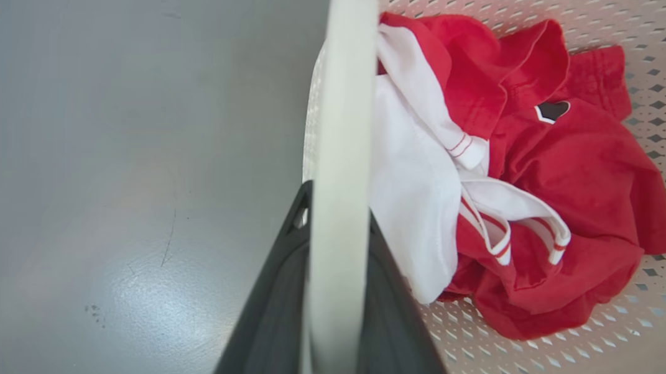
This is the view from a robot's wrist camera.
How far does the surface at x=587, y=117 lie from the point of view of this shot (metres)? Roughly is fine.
Around 0.20 m.
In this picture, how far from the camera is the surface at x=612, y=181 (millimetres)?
203 mm or so.
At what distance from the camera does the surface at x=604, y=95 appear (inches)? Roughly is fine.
Its depth is about 8 in.
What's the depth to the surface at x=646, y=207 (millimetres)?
About 190 mm from the camera.
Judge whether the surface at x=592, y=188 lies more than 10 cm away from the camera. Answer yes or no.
yes
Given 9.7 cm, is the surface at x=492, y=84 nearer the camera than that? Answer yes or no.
no
